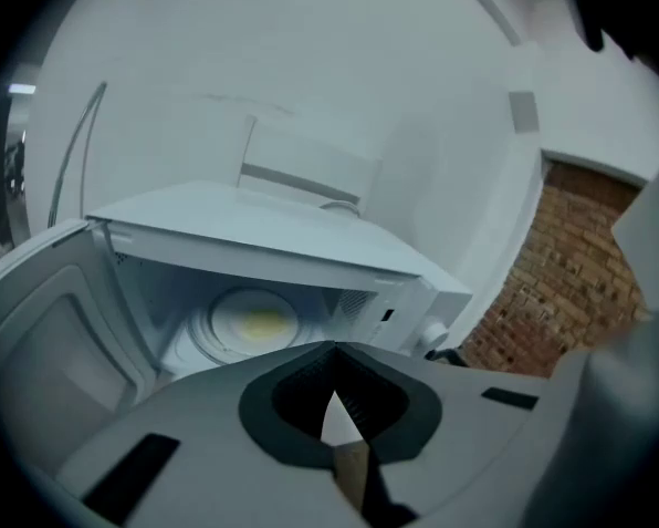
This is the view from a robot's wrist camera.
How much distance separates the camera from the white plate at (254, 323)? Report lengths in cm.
26.8 cm

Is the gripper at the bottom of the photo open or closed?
The gripper looks closed, with its jaws meeting at the front.

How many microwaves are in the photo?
Just one

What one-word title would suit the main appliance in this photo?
Microwave

